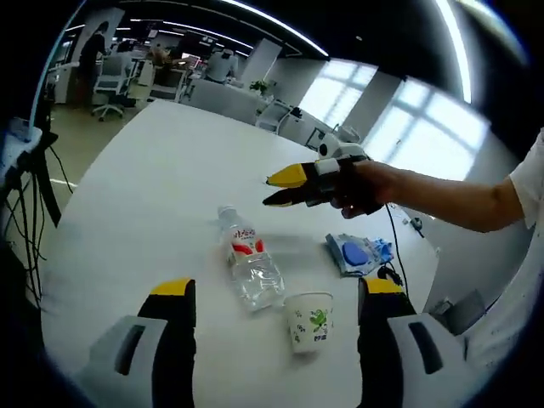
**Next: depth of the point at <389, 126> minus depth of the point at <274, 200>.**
203.7 cm

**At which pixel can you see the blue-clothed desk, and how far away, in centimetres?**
I can't spot any blue-clothed desk.

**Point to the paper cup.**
<309, 320>

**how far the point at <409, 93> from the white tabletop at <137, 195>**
351.0 cm

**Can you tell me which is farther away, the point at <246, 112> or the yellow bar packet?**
This photo doesn't show any yellow bar packet.

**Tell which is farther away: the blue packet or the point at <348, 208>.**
the blue packet

